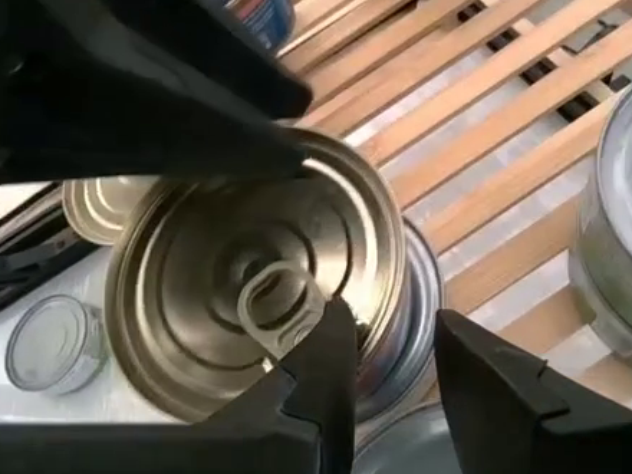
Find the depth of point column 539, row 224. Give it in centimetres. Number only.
17.5
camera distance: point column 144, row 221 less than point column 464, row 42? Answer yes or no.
yes
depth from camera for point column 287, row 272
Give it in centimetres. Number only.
12.7
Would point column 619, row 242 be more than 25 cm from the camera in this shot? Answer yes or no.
no
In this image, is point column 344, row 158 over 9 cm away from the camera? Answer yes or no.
yes
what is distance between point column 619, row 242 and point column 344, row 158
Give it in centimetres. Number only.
7.3
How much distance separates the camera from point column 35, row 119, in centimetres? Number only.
11.0
